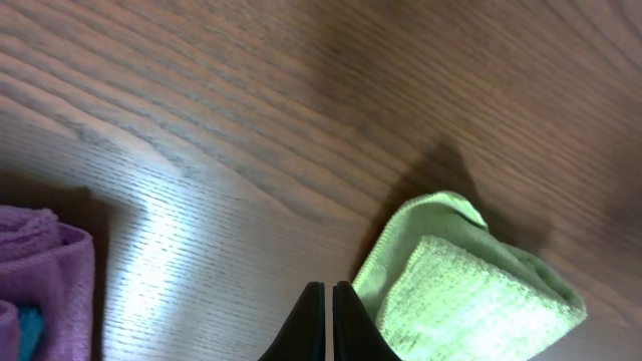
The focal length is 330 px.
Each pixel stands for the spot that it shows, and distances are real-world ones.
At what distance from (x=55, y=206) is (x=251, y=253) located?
0.392 ft

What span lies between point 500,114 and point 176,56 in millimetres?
220

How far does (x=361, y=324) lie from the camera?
0.066m

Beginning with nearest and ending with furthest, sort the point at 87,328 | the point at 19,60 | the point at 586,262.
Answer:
the point at 19,60 < the point at 87,328 < the point at 586,262

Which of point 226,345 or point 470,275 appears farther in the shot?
point 226,345

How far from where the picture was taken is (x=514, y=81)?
231mm

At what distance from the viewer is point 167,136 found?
19.4cm

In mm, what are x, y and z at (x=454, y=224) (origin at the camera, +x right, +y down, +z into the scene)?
(88, 29, 218)

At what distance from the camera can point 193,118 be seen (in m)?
0.195

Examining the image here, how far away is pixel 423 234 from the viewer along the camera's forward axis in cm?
21.5

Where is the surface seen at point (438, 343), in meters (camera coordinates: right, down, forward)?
(0.082, 0.116, 0.231)

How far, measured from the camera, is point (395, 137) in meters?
0.224

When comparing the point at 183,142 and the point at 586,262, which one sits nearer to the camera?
the point at 183,142

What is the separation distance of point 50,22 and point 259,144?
0.124 metres

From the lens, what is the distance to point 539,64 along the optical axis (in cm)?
23.2

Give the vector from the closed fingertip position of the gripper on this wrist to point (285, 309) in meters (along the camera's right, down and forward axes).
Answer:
(-0.027, 0.061, 0.145)

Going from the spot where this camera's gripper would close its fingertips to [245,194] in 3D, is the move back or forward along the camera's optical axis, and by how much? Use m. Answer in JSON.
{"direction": "forward", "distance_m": 0.117}

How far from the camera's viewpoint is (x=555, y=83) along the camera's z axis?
0.238 meters

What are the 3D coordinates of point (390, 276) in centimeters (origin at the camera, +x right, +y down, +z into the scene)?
(4.5, 6.4, 21.9)

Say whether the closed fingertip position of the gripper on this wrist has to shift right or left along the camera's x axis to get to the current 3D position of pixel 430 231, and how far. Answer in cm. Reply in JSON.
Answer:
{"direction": "right", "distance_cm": 7.2}

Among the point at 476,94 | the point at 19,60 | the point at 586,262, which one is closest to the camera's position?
the point at 19,60

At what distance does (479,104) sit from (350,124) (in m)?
0.096

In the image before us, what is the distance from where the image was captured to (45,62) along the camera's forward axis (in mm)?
173

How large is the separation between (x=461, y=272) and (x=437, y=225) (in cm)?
3.3

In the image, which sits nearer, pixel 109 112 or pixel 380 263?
pixel 109 112

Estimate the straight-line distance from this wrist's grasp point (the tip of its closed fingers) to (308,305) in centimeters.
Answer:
1.9

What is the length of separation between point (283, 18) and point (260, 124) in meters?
0.064
